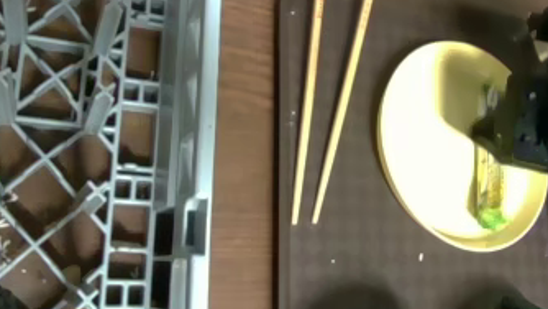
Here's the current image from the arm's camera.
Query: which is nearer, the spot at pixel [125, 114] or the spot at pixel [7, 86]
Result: the spot at pixel [7, 86]
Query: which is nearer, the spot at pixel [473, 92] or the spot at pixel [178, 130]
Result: the spot at pixel [178, 130]
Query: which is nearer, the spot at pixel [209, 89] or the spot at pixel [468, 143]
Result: the spot at pixel [209, 89]
